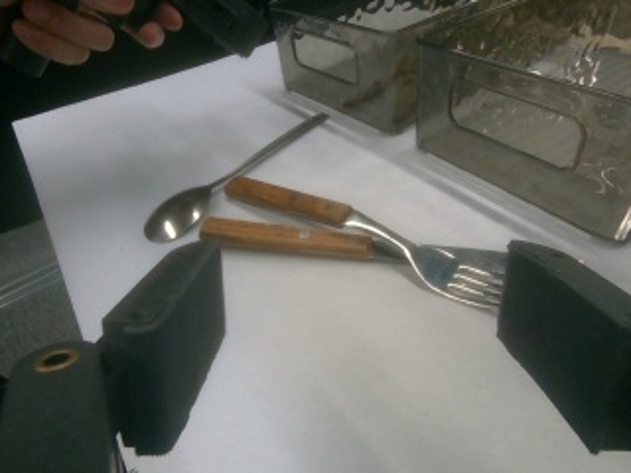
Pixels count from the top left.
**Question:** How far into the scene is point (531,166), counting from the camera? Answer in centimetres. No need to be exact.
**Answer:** 24 cm.

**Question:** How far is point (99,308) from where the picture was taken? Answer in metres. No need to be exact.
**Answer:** 0.23 m.

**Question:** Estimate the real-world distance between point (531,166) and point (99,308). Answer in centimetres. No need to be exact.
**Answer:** 25 cm.

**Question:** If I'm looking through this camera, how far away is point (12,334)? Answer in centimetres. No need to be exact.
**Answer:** 111 cm.

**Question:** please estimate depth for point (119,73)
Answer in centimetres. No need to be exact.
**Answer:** 118 cm.

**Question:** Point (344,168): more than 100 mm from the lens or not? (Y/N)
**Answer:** Y.

